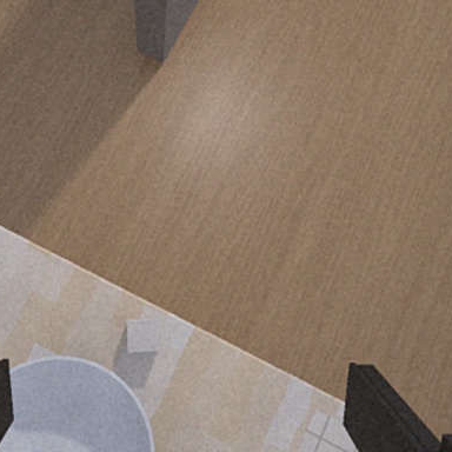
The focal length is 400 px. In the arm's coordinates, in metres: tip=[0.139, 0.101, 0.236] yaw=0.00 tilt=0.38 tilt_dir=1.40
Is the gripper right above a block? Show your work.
Block: pixel (143, 334)
Going straight down, the gripper lands at: (157, 319)
Error right in the image ≈ -0.013 m
Error up in the image ≈ -0.014 m
Image right, in the arm's axes = (cos(yaw), sin(yaw)) = (cos(0.00), sin(0.00)) = (1.000, 0.000)
Image up, in the arm's axes = (-sin(yaw), cos(yaw)) = (0.000, 1.000)
Move = error right * image right + error up * image up = -0.013 * (1.000, 0.000) + (-0.014) * (0.000, 1.000) = (-0.013, -0.014) m
Target = tip + move = (0.139, 0.101) + (-0.013, -0.014) = (0.126, 0.087) m
Length of the move = sqrt((-0.013)^2 + (-0.014)^2) = 0.019 m
Lined up (within 0.02 m)? 0.019 < 0.02, so yes
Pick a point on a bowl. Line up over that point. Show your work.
Bowl: pixel (74, 410)
Going straight down, the gripper lands at: (157, 319)
Error right in the image ≈ -0.077 m
Error up in the image ≈ -0.086 m
Image right, in the arm's axes = (cos(yaw), sin(yaw)) = (cos(0.00), sin(0.00)) = (1.000, 0.000)
Image up, in the arm's axes = (-sin(yaw), cos(yaw)) = (0.000, 1.000)
Move = error right * image right + error up * image up = -0.077 * (1.000, 0.000) + (-0.086) * (0.000, 1.000) = (-0.077, -0.086) m
Target = tip + move = (0.139, 0.101) + (-0.077, -0.086) = (0.062, 0.015) m
Length of the move = sqrt((-0.077)^2 + (-0.086)^2) = 0.115 m
Lined up before the move (within 0.02 m)? 0.115 >= 0.02, so no
